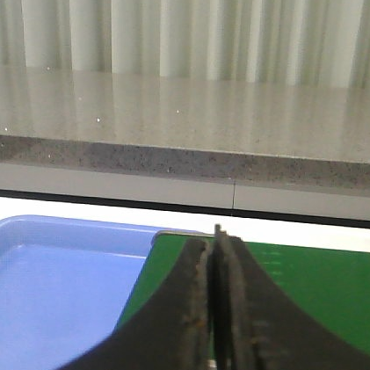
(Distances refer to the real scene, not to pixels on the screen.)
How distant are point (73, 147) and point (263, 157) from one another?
0.259 m

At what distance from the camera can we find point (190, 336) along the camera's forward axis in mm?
70

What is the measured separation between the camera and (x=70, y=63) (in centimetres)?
114.6

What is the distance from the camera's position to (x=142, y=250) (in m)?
0.501

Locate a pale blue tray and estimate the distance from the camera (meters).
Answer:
(27, 301), 0.432 meters

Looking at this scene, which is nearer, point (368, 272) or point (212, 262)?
point (212, 262)

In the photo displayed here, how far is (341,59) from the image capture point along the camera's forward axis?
1.009 meters

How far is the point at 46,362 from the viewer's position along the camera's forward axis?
0.363m

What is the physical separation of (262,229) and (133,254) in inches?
6.84

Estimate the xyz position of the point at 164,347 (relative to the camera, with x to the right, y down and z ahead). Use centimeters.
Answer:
(-0.3, 2.4, 6.5)

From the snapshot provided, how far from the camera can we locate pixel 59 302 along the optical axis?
1.414 ft

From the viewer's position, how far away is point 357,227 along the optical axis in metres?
0.572

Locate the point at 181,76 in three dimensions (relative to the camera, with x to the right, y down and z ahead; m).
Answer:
(-0.009, -0.281, 1.112)

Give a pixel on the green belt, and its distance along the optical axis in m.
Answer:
(351, 305), 0.328 m

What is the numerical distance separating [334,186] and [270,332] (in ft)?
1.739

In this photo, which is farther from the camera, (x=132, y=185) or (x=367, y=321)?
(x=132, y=185)

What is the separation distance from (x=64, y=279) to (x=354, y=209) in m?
0.382

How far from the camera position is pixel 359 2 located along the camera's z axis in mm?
950

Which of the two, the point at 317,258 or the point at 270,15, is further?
the point at 270,15
